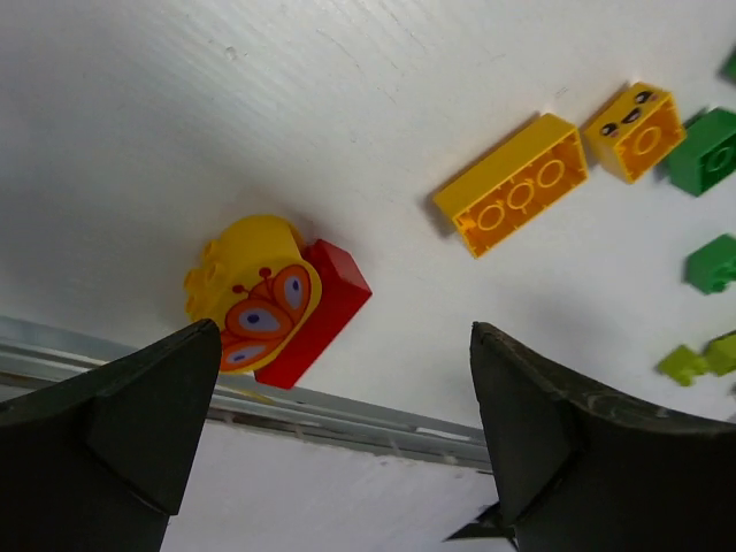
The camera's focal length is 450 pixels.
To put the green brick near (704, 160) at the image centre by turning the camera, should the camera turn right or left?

right

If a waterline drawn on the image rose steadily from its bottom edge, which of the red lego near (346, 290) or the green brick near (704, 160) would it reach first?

the red lego

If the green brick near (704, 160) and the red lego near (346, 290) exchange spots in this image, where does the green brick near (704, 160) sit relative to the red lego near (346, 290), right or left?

left

